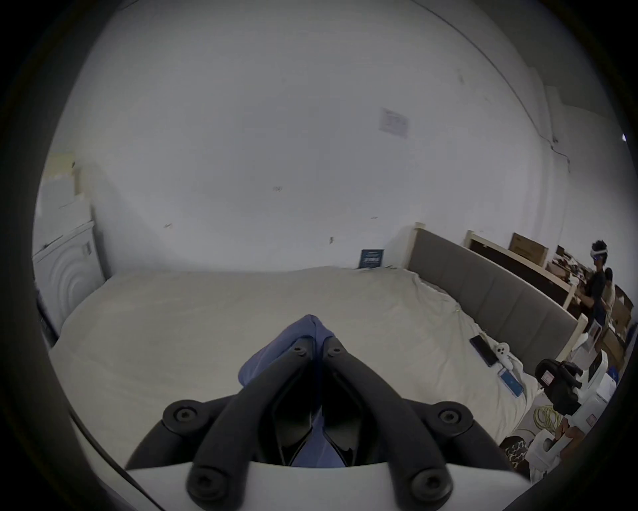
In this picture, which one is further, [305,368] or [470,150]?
[470,150]

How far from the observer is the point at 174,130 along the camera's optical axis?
0.66 meters

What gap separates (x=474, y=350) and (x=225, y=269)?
1.33m

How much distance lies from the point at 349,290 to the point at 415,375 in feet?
1.76

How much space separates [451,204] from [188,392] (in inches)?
75.00

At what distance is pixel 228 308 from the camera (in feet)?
2.28

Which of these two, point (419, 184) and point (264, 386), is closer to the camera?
point (264, 386)

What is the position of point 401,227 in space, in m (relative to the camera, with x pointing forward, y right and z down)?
(1.239, 0.578, -0.204)

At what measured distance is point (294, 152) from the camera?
89.1cm

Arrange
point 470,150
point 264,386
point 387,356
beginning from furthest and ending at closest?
point 470,150, point 387,356, point 264,386

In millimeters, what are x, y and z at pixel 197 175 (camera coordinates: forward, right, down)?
(803, -645, -426)

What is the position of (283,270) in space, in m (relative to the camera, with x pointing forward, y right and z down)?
(1.136, -0.222, 0.091)

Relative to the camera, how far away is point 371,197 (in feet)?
3.61

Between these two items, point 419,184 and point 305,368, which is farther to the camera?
point 419,184

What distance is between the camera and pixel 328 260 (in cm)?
119.3

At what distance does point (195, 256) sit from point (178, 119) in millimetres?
806

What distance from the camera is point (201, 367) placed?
0.42 m

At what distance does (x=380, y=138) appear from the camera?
0.96 m

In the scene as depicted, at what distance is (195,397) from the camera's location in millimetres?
331

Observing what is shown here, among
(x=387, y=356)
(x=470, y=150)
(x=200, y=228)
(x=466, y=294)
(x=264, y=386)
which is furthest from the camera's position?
(x=470, y=150)

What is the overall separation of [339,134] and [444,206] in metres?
1.01

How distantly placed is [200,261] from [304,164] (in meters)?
0.82

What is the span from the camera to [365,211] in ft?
3.69
